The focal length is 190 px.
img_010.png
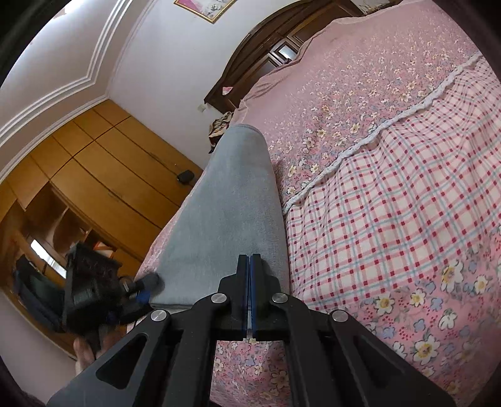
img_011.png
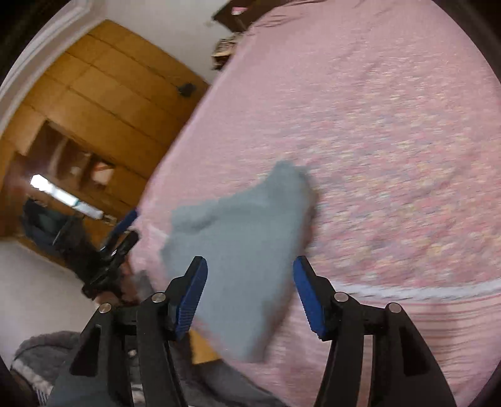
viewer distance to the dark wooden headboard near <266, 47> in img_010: 159 centimetres
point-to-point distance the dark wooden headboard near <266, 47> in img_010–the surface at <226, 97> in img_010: 81 centimetres
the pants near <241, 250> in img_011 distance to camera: 25 centimetres
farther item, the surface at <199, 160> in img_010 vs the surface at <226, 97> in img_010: The surface at <199, 160> in img_010
